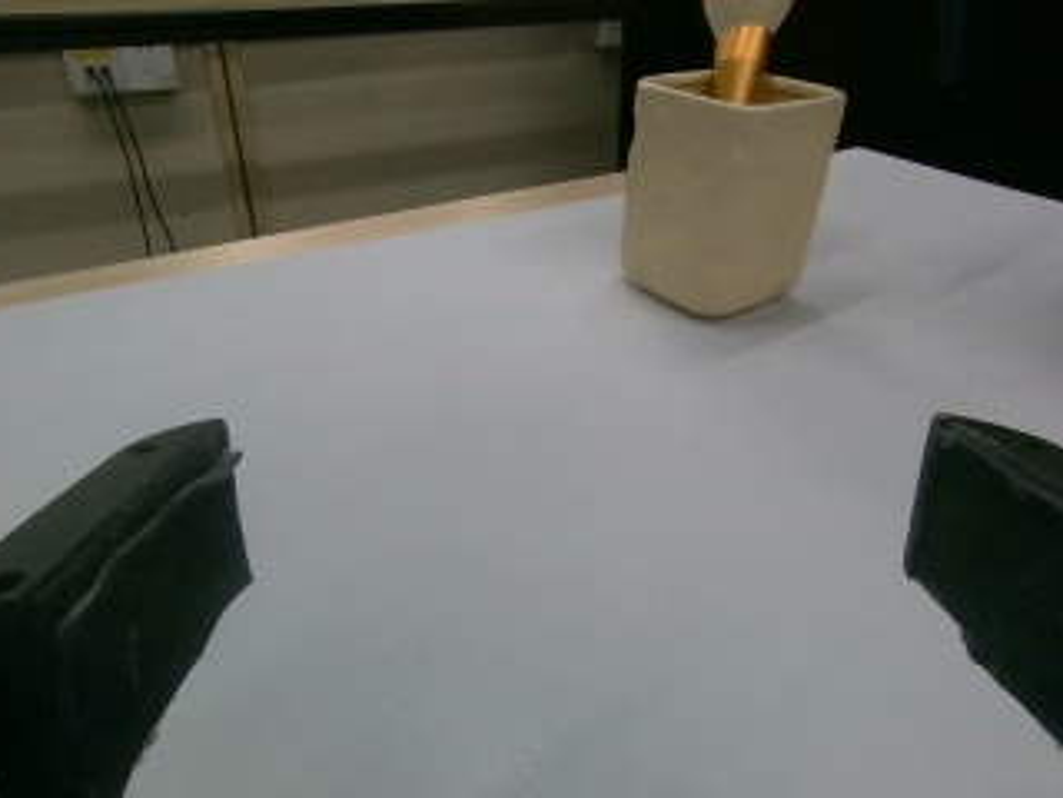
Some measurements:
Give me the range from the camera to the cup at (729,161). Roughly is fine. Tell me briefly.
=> Maybe 330 mm.
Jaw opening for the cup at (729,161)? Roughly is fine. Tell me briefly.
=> Maybe 96 mm.
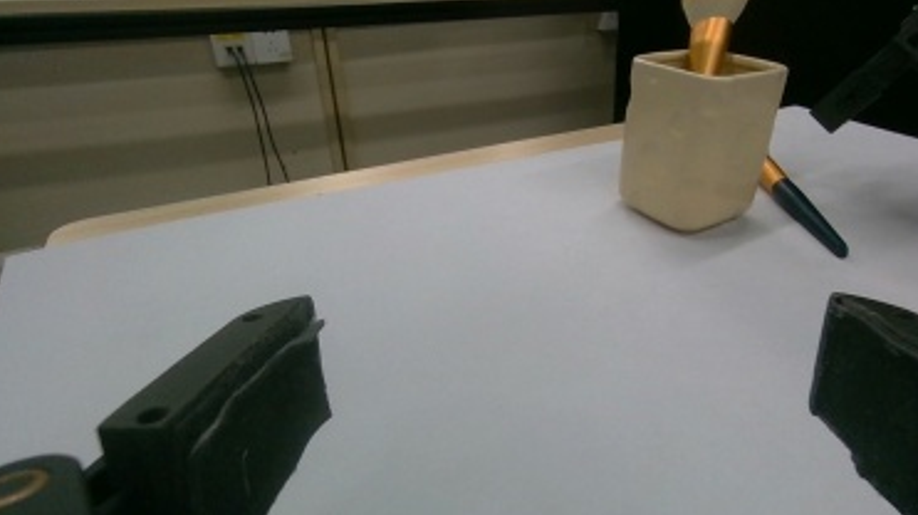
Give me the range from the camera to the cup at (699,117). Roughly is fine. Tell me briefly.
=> Maybe 334 mm.
